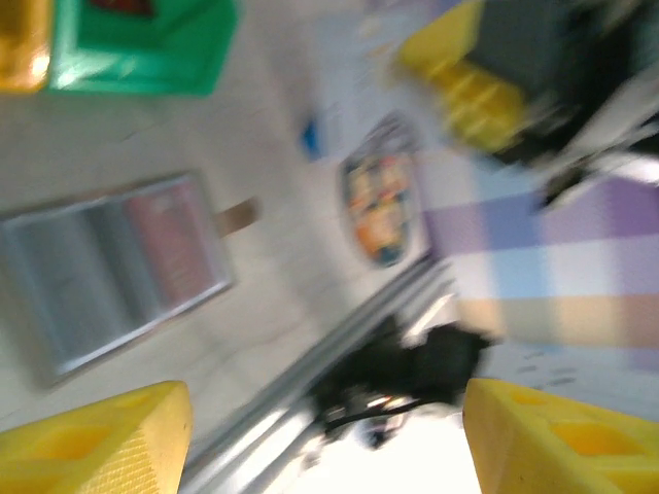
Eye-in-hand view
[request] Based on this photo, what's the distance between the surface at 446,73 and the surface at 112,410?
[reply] Close to 173mm.
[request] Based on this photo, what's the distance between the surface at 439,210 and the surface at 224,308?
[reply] Close to 496mm.
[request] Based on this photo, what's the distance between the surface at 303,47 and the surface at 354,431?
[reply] Close to 451mm.
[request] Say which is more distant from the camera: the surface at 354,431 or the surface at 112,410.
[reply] Farther: the surface at 354,431
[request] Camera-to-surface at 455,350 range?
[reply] About 407mm.
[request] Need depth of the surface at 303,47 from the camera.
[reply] Approximately 468mm.
